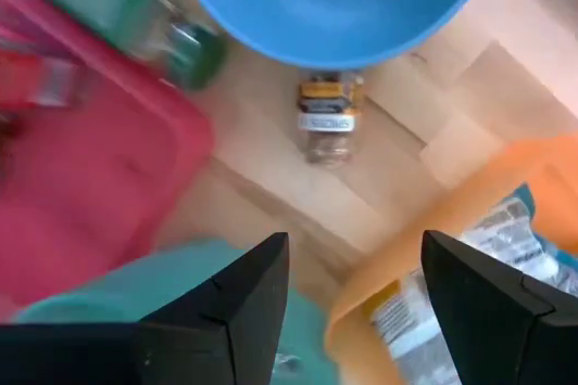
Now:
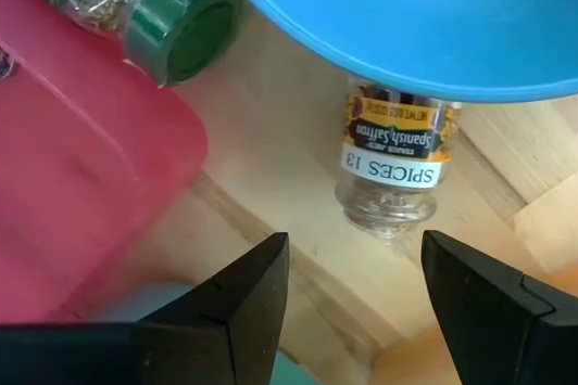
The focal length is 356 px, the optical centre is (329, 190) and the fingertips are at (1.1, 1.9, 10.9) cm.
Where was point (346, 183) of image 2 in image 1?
[302, 137]
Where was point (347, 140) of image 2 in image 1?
[298, 110]
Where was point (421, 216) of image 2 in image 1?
[350, 150]
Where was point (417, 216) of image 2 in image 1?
[348, 149]
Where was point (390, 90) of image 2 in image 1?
[316, 76]
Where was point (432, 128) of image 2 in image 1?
[342, 94]
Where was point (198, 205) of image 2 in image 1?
[210, 179]
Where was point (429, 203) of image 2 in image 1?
[354, 141]
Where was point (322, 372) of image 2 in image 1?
[311, 293]
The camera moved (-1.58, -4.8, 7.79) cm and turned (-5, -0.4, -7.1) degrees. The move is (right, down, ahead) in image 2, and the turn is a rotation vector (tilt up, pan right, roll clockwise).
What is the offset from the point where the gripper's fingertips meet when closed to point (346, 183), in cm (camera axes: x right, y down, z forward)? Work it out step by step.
Match in image 1: (302, 137)
Lens distortion: small
With the camera's turn undone = (302, 137) rotated by (5, 0.4, 7.1) degrees = (313, 102)
Shift in y = 102 − 183 = -81 px
Pixels from centre = 102 − 190 = -88 px
Depth = (focal length × move down − pixels from centre × move ahead) / shift = (356 × (-4.8) − (-88) × 7.79) / (-81) = (-1708.8 − (-685.52)) / (-81) = -1023.28 / (-81) = 12.6 cm
Right of the camera = (x − centre x) × depth / focal length = (346 − 329) × 12.6 / 356 = 0.6 cm
Down from the camera = (y − centre y) × depth / focal length = (183 − 190) × 12.6 / 356 = -0.2 cm
Offset = (right, down, depth) − fingertips = (0.6, -0.2, 12.6) − (1.1, 1.9, 10.9) = (-0.5, -2.1, 1.7) cm
Between the fingers? no
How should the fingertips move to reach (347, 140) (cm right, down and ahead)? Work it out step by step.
Match in image 1: (298, 110)
Lens distortion: small
With the camera's turn undone = (298, 110) rotated by (5, 0.4, 7.1) degrees = (312, 74)
Shift in y = 74 − 140 = -66 px
Pixels from centre = 74 − 190 = -116 px
Depth = (focal length × move down − pixels from centre × move ahead) / shift = (356 × (-4.8) − (-116) × 7.79) / (-66) = (-1708.8 − (-903.64)) / (-66) = -805.16 / (-66) = 12.2 cm
Right of the camera = (x − centre x) × depth / focal length = (347 − 329) × 12.2 / 356 = 0.6 cm
Down from the camera = (y − centre y) × depth / focal length = (140 − 190) × 12.2 / 356 = -1.7 cm
Offset = (right, down, depth) − fingertips = (0.6, -1.7, 12.2) − (1.1, 1.9, 10.9) = (-0.5, -3.6, 1.3) cm
Between the fingers? no
